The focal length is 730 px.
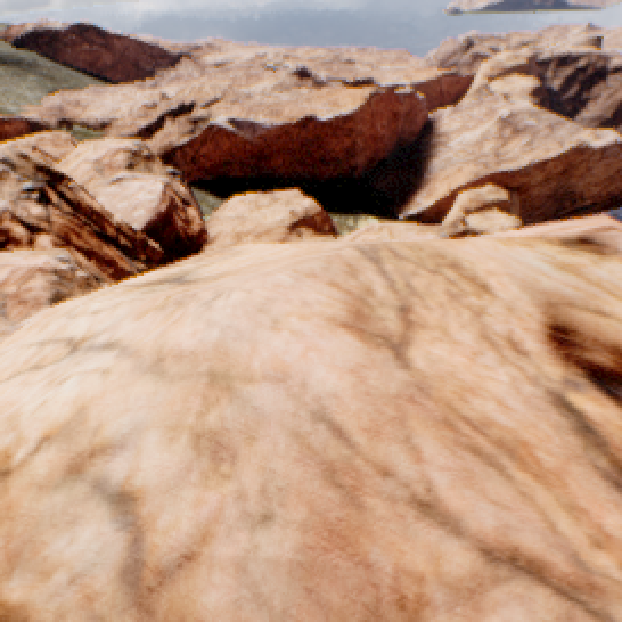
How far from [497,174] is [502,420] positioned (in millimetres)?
78112

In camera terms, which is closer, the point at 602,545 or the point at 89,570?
the point at 89,570

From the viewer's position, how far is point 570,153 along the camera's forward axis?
81.7m

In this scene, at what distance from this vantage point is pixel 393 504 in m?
3.86

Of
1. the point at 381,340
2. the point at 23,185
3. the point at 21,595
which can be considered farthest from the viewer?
the point at 23,185

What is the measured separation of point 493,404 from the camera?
4.89m

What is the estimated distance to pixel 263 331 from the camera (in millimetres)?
4776

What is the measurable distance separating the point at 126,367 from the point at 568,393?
3.00 meters

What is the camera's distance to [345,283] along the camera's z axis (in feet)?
18.5

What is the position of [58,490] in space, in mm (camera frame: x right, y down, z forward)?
(-1461, 1027, 3960)

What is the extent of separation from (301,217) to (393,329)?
57759 mm

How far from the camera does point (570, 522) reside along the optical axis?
4112 millimetres

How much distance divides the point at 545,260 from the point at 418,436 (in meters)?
3.47

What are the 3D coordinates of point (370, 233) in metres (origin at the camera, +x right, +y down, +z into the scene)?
(3.69, -4.88, 54.50)

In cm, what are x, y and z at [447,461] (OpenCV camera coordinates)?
(75, 86, 421)

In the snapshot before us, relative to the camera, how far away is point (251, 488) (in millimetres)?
3837

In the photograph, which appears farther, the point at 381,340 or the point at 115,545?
the point at 381,340

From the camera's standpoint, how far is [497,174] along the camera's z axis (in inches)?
3153

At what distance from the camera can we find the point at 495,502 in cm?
404

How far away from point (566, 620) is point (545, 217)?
84.6 m

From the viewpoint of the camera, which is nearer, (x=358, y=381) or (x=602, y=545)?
(x=602, y=545)

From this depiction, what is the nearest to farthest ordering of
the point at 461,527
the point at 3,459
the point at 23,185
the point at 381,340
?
1. the point at 461,527
2. the point at 3,459
3. the point at 381,340
4. the point at 23,185

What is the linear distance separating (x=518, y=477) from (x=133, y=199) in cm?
5308
